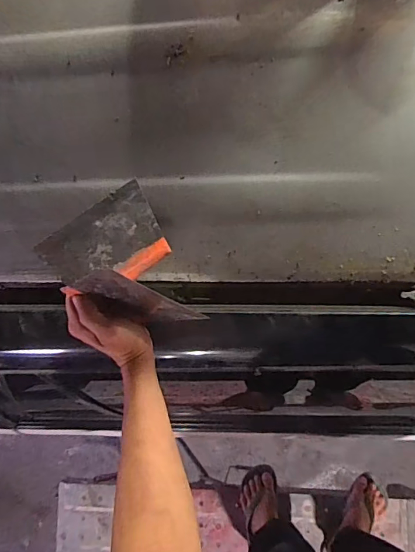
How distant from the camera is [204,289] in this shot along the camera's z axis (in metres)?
0.55

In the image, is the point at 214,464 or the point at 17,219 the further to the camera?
the point at 214,464

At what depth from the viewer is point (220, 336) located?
0.56 metres

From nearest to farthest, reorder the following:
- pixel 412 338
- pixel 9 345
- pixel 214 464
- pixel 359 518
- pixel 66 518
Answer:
pixel 412 338 < pixel 9 345 < pixel 359 518 < pixel 66 518 < pixel 214 464

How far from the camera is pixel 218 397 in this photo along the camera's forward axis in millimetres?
1386

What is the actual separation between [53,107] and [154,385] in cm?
37.7

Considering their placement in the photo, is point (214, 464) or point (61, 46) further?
point (214, 464)

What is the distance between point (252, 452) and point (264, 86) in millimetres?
2008

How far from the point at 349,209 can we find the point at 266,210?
0.10 m

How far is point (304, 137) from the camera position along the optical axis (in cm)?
52.9

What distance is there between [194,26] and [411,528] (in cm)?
131.3

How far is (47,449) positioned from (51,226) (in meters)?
2.09

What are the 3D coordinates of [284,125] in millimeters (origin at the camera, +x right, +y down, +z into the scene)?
(95, -186, 531)

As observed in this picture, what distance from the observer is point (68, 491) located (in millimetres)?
1309

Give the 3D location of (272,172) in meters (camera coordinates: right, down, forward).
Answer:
(0.079, -0.127, 0.528)

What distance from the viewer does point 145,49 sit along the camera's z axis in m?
0.55

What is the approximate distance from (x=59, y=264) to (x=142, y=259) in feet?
0.31

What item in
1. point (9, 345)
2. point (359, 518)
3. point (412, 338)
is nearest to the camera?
point (412, 338)

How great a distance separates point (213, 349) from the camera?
22.24 inches

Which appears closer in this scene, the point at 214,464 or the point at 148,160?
the point at 148,160

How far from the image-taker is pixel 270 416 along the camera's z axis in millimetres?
1360

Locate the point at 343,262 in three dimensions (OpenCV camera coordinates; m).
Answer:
(0.164, -0.017, 0.521)

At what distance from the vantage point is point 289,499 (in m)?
1.22
